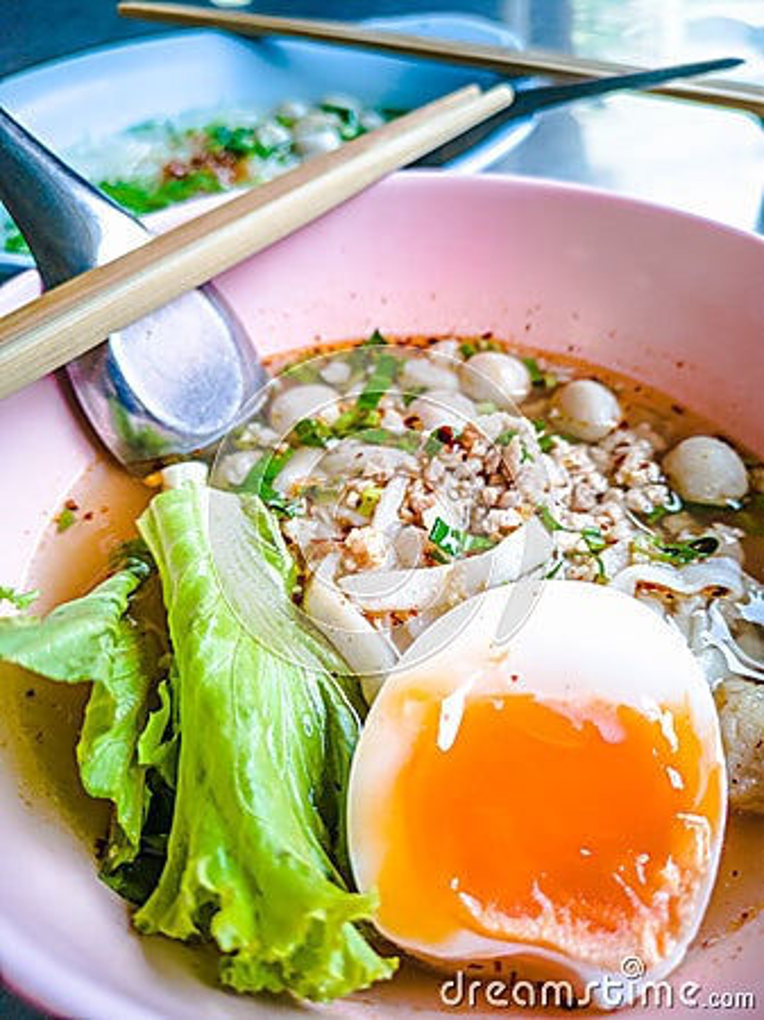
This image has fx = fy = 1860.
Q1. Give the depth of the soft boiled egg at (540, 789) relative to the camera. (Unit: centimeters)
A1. Close to 25.2 centimeters.

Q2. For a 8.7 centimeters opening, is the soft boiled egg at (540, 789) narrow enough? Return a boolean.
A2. true

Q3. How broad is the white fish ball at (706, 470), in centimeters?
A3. That'd be about 1.5 centimeters.

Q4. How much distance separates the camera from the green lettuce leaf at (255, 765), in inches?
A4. About 10.0 inches.

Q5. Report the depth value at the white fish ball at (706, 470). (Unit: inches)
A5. Maybe 12.9 inches.

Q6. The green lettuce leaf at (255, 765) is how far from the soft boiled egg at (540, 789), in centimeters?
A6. 3.9 centimeters

